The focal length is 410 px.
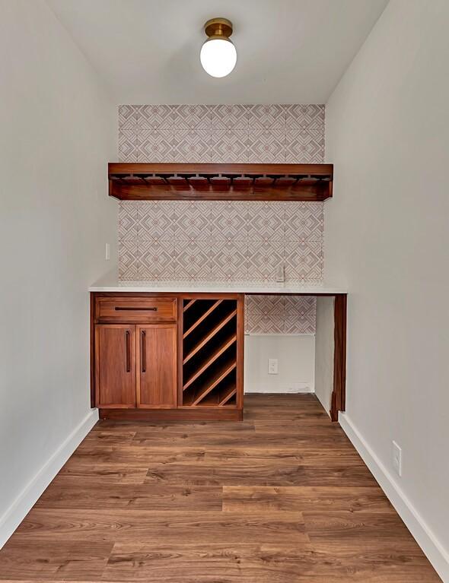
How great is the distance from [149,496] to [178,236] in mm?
2006

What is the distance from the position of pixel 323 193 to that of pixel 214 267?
103cm

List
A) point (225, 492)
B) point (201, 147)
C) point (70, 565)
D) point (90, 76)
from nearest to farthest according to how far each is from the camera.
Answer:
point (70, 565), point (225, 492), point (90, 76), point (201, 147)

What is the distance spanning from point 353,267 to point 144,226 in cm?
169

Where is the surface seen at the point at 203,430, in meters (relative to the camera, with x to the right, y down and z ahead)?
(-0.13, 0.89, 2.64)

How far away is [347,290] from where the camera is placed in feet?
8.66

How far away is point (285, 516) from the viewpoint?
1.73 meters

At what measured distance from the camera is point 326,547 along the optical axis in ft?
5.07

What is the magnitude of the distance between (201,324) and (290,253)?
3.14ft

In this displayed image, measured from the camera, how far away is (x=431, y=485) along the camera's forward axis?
4.90 ft

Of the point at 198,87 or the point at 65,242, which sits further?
the point at 198,87

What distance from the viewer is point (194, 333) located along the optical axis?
9.75 feet

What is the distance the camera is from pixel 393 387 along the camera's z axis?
1868 mm

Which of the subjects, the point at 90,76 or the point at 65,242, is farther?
the point at 90,76

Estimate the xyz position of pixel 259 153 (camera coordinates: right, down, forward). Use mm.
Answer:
(278, -1113, 3311)

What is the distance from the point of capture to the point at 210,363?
2.75 meters

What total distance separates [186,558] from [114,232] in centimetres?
236

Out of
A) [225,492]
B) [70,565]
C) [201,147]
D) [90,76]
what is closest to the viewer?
[70,565]

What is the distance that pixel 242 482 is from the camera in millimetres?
1995

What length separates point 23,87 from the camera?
1.75 meters

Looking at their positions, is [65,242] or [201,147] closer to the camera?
[65,242]

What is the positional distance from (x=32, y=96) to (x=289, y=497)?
2.14m

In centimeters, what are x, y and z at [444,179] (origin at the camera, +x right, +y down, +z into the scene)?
(77, -39, 144)
